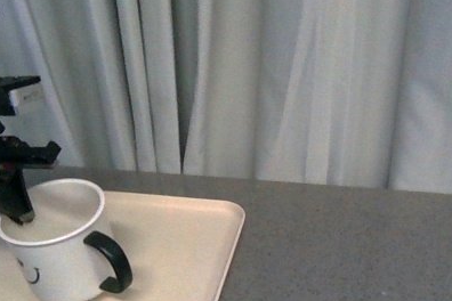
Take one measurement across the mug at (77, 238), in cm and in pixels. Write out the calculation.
Physical size: about 8.8 cm
Endpoints: (17, 261), (110, 227)
Apparent size = sqrt((110 - 17)^2 + (261 - 227)^2) = 99 px
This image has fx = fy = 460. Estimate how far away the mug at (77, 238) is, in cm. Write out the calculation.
Distance from the camera = focal length * physical size / apparent size = 460 * 8.8 / 99 = 40.9 cm
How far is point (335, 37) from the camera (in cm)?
53.2
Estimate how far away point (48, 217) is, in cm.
45.2
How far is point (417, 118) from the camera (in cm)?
57.1
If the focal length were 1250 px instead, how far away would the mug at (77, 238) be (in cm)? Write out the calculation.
Distance from the camera = focal length * physical size / apparent size = 1250 * 8.8 / 99 = 111.1 cm
